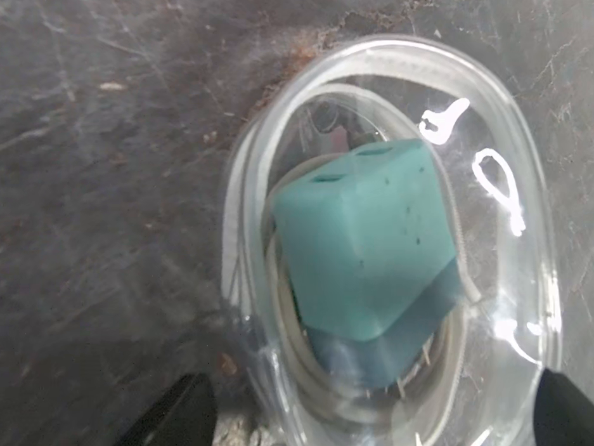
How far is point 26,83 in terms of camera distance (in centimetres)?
9.4

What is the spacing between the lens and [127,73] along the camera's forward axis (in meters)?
0.10

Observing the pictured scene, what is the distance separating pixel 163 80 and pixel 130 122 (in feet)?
0.04

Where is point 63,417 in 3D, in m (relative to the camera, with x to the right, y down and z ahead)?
(-0.044, 0.035, 0.099)

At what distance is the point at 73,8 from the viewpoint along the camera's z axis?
0.10m

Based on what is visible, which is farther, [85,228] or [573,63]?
[573,63]

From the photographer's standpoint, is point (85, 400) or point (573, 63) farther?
point (573, 63)

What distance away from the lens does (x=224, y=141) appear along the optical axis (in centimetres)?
11.7

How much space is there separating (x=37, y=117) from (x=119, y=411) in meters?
0.06

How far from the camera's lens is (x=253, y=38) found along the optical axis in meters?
0.12

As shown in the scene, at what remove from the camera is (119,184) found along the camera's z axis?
0.340ft

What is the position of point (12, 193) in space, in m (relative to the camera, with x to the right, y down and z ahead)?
(-0.054, -0.006, 0.093)

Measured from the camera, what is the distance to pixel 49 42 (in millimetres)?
95

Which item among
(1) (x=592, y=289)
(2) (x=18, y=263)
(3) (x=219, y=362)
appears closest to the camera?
(2) (x=18, y=263)

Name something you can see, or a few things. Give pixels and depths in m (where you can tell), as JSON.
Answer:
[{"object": "teal charger", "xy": [361, 237], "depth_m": 0.093}, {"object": "clear pouch", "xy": [496, 243]}]

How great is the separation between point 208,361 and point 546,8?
0.899 ft

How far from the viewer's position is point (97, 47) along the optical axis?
101mm

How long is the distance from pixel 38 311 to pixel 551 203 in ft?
0.78
